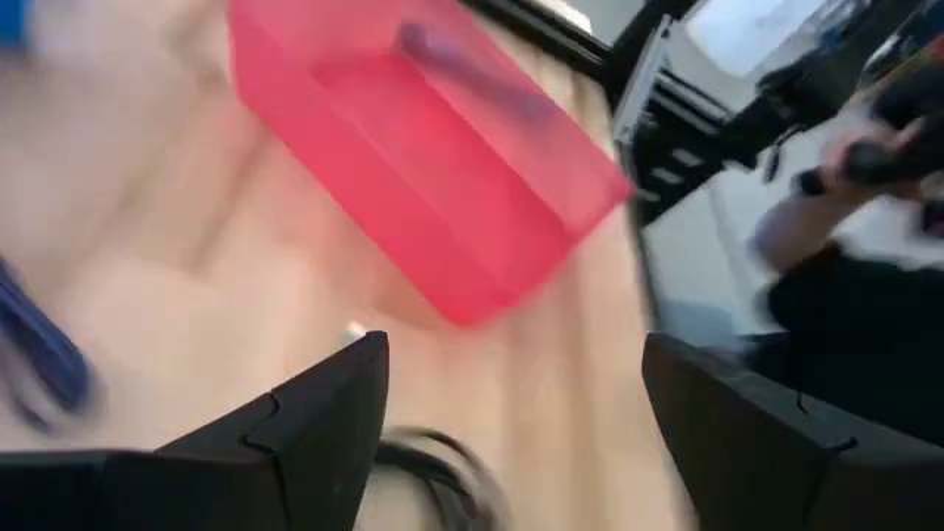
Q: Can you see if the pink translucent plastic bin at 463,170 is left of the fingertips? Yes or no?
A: Yes.
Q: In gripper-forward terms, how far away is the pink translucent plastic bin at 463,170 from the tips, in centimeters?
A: Still 29.7 cm.
